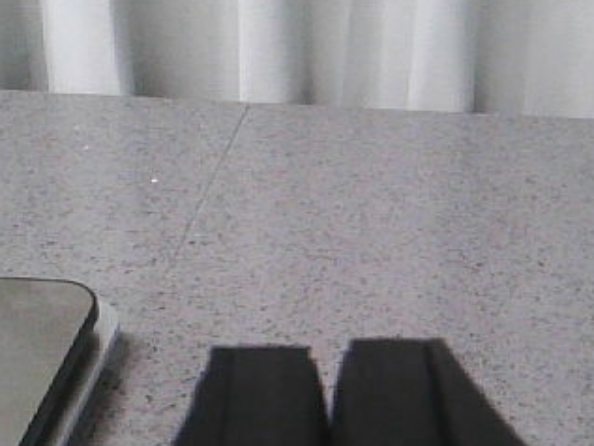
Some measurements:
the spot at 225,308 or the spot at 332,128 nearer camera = spot at 225,308
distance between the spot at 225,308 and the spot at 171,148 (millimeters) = 198
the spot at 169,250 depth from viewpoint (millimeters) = 520
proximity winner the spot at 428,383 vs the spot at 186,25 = spot at 428,383
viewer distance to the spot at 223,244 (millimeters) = 526
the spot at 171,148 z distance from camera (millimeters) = 638
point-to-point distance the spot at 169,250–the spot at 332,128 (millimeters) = 196
